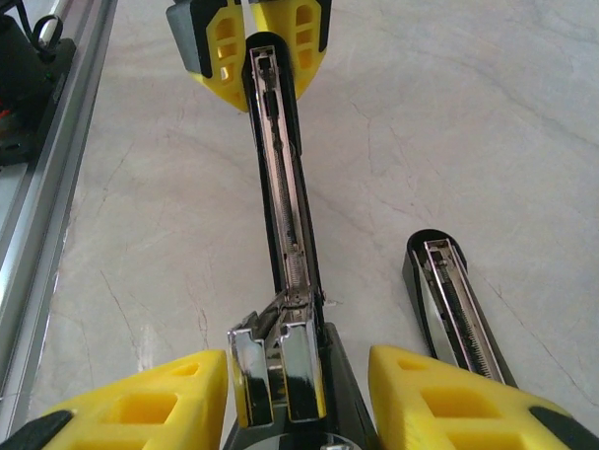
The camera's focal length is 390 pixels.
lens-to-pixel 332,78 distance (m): 0.35
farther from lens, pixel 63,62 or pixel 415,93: pixel 63,62
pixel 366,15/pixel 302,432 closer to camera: pixel 302,432
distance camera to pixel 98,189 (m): 0.29
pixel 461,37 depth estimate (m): 0.38
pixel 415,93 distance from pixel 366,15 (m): 0.15
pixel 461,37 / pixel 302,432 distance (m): 0.41
